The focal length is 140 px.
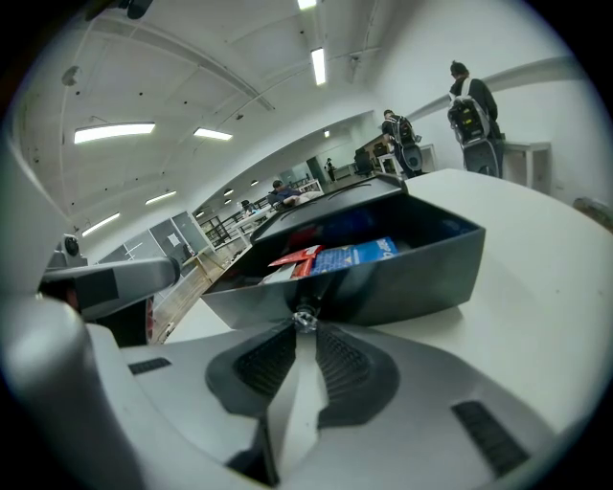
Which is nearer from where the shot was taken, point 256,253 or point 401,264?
point 401,264

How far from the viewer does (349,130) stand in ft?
12.84

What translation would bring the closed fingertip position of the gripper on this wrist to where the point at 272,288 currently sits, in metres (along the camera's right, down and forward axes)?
(-0.022, -0.020, 0.007)

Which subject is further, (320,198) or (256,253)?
(320,198)

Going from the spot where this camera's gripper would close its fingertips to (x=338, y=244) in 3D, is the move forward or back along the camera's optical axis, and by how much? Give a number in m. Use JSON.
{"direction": "forward", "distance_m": 0.092}

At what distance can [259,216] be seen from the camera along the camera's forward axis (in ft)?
7.88

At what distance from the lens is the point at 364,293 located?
0.327 feet

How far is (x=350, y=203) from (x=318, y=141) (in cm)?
528.9

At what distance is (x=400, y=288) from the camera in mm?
93

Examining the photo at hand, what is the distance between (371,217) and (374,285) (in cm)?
10.3

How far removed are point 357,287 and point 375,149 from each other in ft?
16.28

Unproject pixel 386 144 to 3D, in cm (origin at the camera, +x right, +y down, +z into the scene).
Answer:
(228.1, -299.7, 338.0)

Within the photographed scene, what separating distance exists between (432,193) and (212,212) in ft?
20.78

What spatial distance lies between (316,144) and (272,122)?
1.63m

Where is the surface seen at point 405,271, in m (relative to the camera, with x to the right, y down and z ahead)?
(0.065, 0.016, 0.085)

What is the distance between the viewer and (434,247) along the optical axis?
0.235 feet

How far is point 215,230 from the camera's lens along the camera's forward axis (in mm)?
4788

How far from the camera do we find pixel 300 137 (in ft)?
11.39

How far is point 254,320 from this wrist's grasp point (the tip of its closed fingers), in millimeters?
69

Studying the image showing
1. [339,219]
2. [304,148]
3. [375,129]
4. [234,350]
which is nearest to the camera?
[234,350]

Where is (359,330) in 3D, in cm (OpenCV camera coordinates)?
(3.0, 4.9, 7.6)

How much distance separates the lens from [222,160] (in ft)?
12.11

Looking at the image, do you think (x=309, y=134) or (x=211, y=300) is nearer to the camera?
(x=211, y=300)

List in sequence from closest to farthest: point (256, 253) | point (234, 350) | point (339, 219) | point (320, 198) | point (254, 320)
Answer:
point (234, 350) < point (254, 320) < point (339, 219) < point (256, 253) < point (320, 198)

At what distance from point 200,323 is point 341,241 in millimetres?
290

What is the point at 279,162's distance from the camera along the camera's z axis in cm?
435.6

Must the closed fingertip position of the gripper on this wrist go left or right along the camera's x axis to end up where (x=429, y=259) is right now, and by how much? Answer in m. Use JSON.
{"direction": "right", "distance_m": 0.085}
